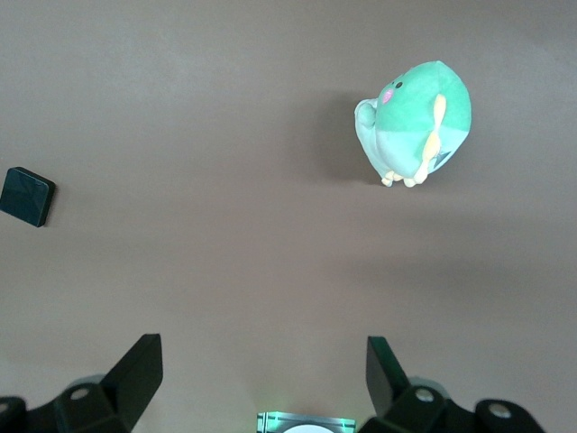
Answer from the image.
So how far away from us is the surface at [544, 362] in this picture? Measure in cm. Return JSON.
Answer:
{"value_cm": 61.9}
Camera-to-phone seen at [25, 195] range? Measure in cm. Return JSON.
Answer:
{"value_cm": 58.2}
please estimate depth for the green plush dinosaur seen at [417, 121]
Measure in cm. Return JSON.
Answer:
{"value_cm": 36.9}
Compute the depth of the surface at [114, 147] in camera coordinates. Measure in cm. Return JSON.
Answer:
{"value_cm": 57.0}
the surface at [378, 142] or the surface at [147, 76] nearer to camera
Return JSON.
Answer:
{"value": "surface at [378, 142]"}
